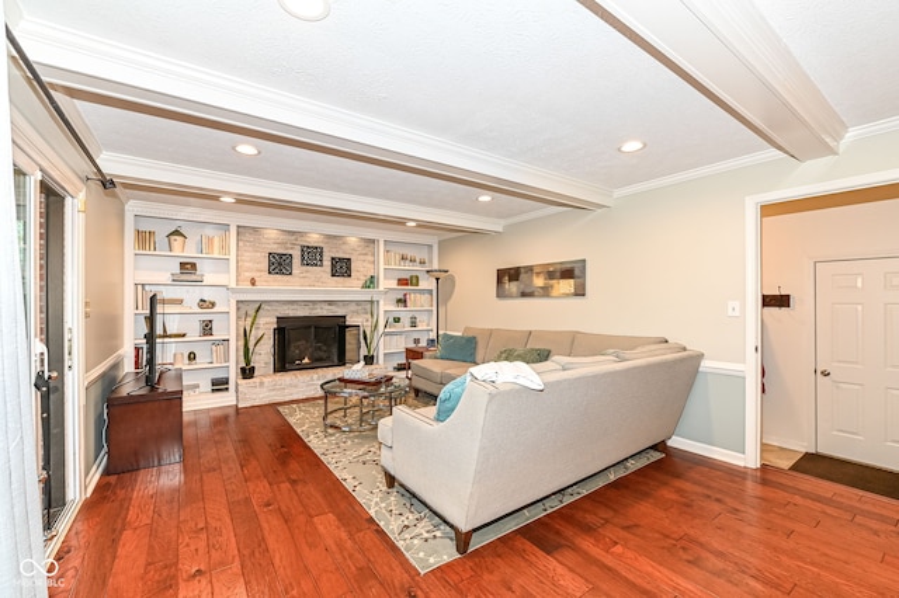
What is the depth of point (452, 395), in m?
2.25
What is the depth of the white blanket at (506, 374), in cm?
205.3
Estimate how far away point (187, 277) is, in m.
4.82
